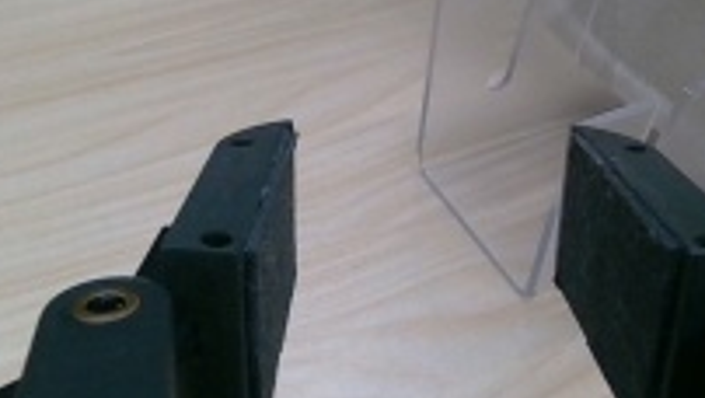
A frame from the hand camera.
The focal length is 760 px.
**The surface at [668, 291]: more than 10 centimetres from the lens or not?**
Nope

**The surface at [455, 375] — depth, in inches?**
Approximately 8.2 inches

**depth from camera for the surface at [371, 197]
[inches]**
Approximately 10.1 inches

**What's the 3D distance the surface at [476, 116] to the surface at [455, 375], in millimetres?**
Approximately 93 millimetres

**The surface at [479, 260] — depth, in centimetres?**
Approximately 23.9 centimetres

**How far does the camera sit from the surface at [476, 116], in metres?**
Approximately 0.259 metres

